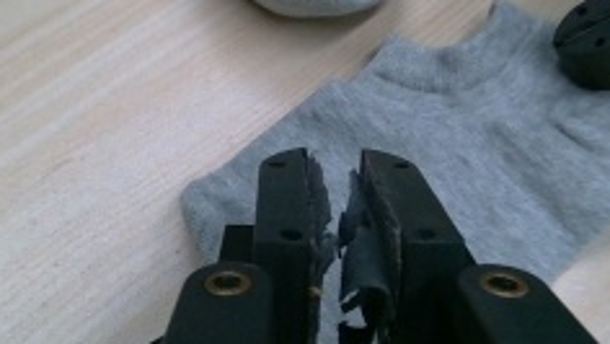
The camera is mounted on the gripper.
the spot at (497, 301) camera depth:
68 mm.
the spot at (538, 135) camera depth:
167 mm.
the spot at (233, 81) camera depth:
167 mm.
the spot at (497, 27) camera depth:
183 mm.
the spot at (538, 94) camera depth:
176 mm.
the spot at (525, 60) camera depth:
182 mm.
